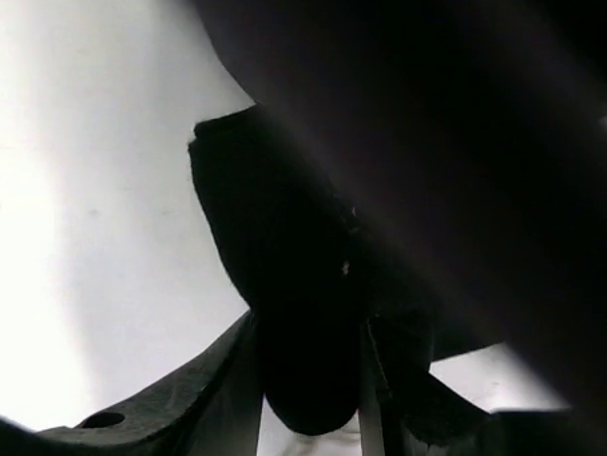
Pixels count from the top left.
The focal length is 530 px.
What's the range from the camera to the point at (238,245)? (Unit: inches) 5.1 in
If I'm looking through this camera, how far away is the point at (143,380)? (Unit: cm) 18.4 cm
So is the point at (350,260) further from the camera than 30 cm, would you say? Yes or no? no
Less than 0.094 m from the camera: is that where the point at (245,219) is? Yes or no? no
